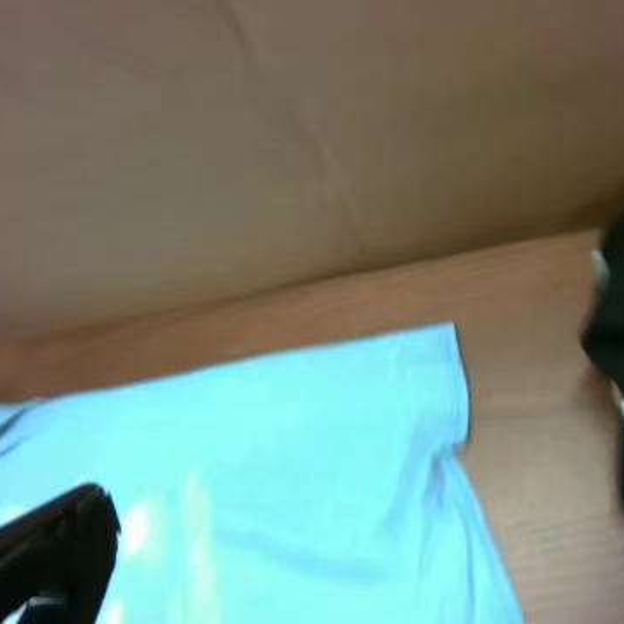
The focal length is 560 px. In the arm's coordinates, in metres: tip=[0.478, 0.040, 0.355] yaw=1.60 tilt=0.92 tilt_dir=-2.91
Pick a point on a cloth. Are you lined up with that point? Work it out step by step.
Cloth: at (273, 461)
Going straight down, the gripper lands at: (501, 574)
Gap right in the image ≈ -0.194 m
Gap up in the image ≈ 0.092 m
Image right, in the arm's axes = (cos(yaw), sin(yaw)) = (cos(1.60), sin(1.60)) = (-0.029, 1.000)
Image up, in the arm's axes = (-sin(yaw), cos(yaw)) = (-1.000, -0.029)
Move = gap right * image right + gap up * image up = -0.194 * (-0.029, 1.000) + 0.092 * (-1.000, -0.029) = (-0.086, -0.197) m
New position = tip + move = (0.478, 0.040) + (-0.086, -0.197) = (0.392, -0.157) m
Distance to move = sqrt((-0.086)^2 + (-0.197)^2) = 0.215 m
Lined up (within 0.02 m)? 0.215 >= 0.02, so no
